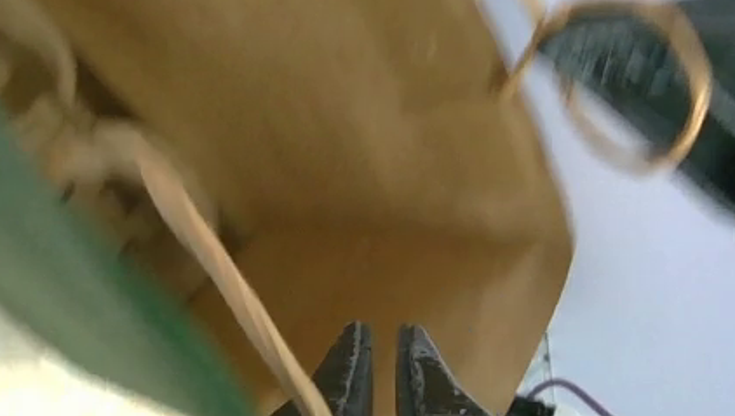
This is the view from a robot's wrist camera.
true distance the surface at (645, 234) to the surface at (666, 21): 68 cm
true distance the surface at (619, 77) to the surface at (589, 329): 73 cm
true distance the surface at (725, 30) to the surface at (708, 143): 3 cm
